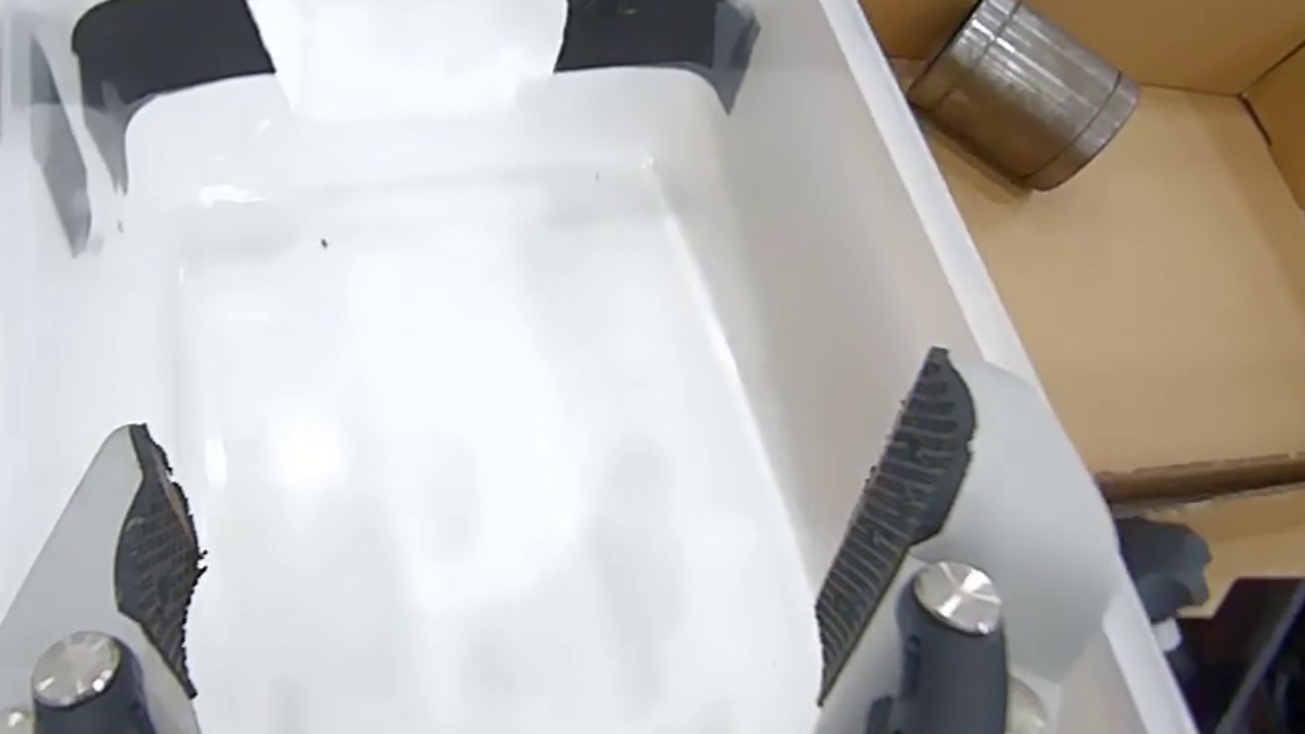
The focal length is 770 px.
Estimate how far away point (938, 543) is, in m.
0.08
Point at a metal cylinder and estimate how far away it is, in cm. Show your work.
Location: (1026, 84)
Edge pixels: (950, 39), (1100, 152)
Size in pixels = sqrt((1100 - 950)**2 + (152 - 39)**2) = 188 px
Actual size ~ 7.1 cm
Distance from the camera = focal length * actual size / size in pixels = 770 * 7.1 / 188 = 29.1 cm
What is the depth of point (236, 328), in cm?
23.1
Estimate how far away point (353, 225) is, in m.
0.25
